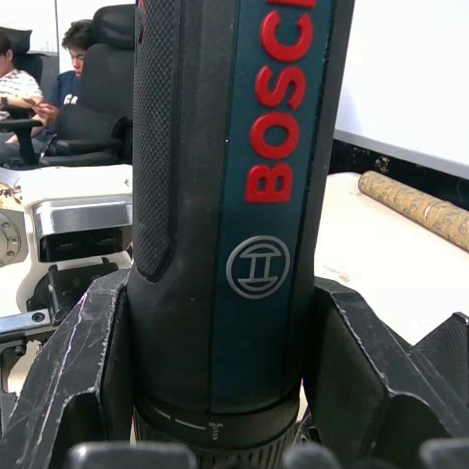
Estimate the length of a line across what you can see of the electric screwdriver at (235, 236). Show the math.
Actual size ≈ 3.2 cm
Edge pixels: (133, 233), (315, 239)
Size in the image = √((315 - 133)² + (239 - 233)²) = 182 px
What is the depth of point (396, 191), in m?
0.671
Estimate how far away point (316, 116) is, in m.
0.063
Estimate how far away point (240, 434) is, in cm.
7.5
